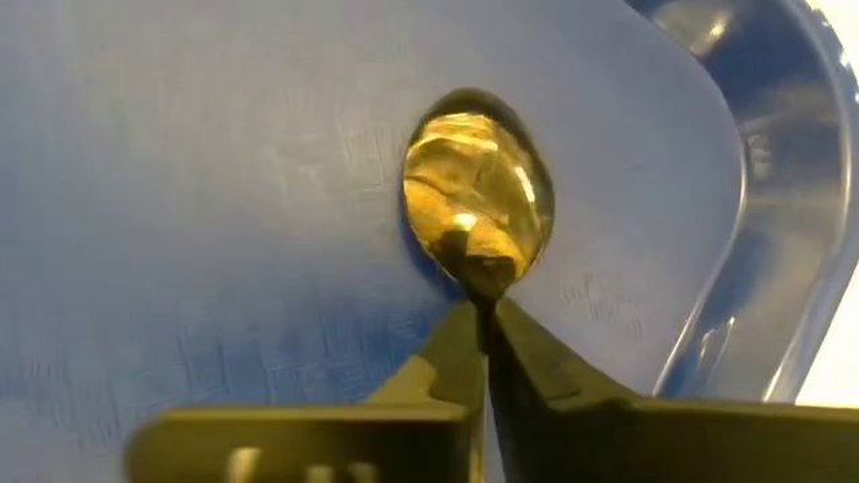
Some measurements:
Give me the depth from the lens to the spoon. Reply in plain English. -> The depth is 113 mm.
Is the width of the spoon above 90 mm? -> no
